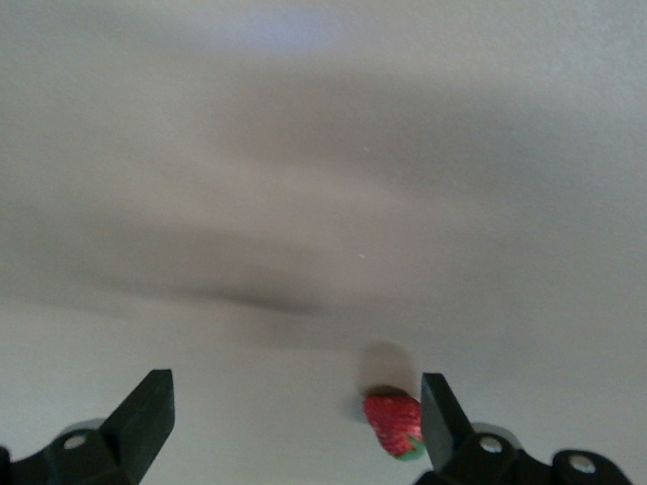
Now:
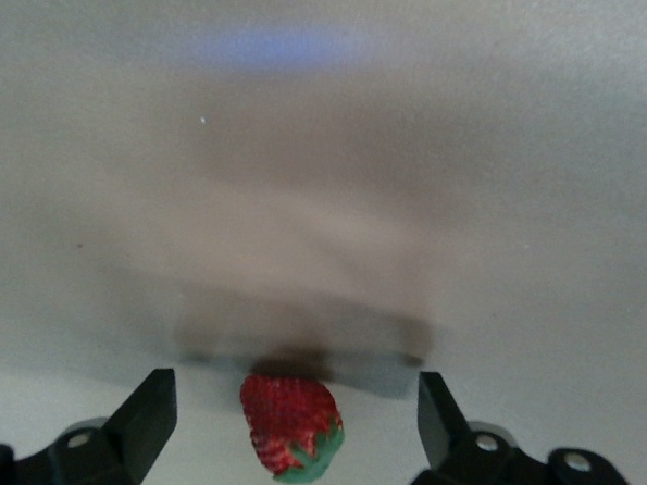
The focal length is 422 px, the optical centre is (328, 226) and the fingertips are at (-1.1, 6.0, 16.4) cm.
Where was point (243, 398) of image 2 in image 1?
[367, 411]
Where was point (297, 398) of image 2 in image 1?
[407, 408]
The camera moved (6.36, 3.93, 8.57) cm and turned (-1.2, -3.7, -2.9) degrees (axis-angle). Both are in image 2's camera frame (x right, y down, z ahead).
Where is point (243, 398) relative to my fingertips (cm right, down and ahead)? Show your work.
Match in image 1: (367, 411)
Lens distortion: small
Without the rotation = (367, 411) rotated by (1.2, 3.7, 2.9) degrees = (385, 404)
Shift in x = 385 - 243 = 142 px
Pixels from centre = 385 - 328 = 57 px
Depth = (focal length * move right - pixels from centre * move ahead) / shift = (422 * 6.36 - 57 * 8.57) / 142 = (2683.92 - 488.49) / 142 = 2195.43 / 142 = 15.5 cm
Right of the camera = (x - centre x) * depth / focal length = (243 - 328) * 15.5 / 422 = -3.1 cm
Down from the camera = (y - centre y) * depth / focal length = (398 - 226) * 15.5 / 422 = 6.3 cm
Offset = (right, down, depth) - fingertips = (-3.1, 6.3, 15.5) - (-1.1, 6.0, 16.4) = (-2.0, 0.3, -0.9) cm
Is that point where the fingertips would close? maybe
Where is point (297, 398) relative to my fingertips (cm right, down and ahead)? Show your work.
Match in image 1: (407, 408)
Lens distortion: small
Without the rotation = (407, 408) rotated by (1.2, 3.7, 2.9) degrees = (426, 404)
Shift in x = 426 - 297 = 129 px
Pixels from centre = 426 - 328 = 98 px
Depth = (focal length * move right - pixels from centre * move ahead) / shift = (422 * 6.36 - 98 * 8.57) / 129 = (2683.92 - 839.86) / 129 = 1844.06 / 129 = 14.3 cm
Right of the camera = (x - centre x) * depth / focal length = (297 - 328) * 14.3 / 422 = -1.1 cm
Down from the camera = (y - centre y) * depth / focal length = (398 - 226) * 14.3 / 422 = 5.8 cm
Offset = (right, down, depth) - fingertips = (-1.1, 5.8, 14.3) - (-1.1, 6.0, 16.4) = (0.0, -0.2, -2.1) cm
Is that point where the fingertips would close? yes
